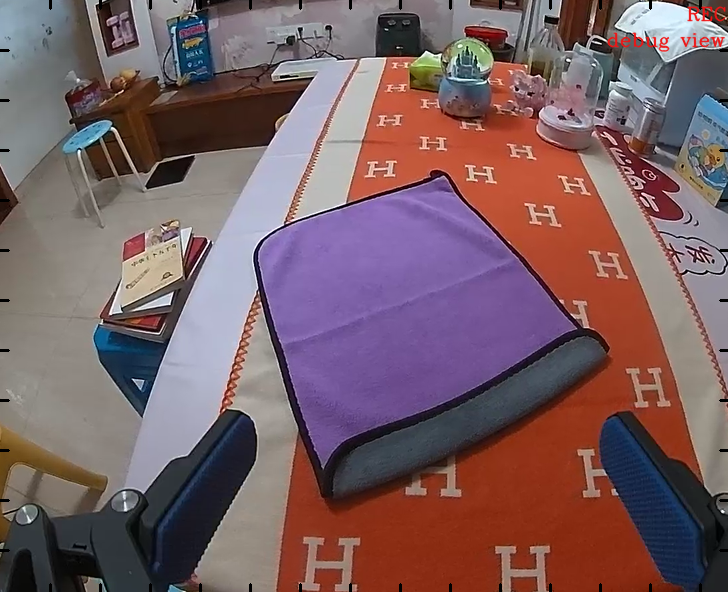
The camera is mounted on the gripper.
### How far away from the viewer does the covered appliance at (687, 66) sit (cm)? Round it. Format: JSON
{"answer_cm": 49}

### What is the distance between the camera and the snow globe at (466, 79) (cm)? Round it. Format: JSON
{"answer_cm": 66}

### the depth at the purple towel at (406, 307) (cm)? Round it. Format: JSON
{"answer_cm": 42}

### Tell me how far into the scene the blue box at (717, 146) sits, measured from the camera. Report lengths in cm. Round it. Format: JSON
{"answer_cm": 47}

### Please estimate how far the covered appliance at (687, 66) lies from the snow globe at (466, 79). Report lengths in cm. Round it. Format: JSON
{"answer_cm": 44}

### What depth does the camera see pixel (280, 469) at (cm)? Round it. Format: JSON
{"answer_cm": 32}

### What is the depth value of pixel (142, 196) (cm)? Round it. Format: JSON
{"answer_cm": 203}

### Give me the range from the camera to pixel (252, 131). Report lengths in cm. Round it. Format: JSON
{"answer_cm": 212}

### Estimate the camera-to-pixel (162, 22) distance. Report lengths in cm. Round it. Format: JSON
{"answer_cm": 191}

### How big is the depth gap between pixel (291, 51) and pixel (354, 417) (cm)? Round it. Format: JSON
{"answer_cm": 175}

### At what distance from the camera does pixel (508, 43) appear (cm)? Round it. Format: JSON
{"answer_cm": 181}

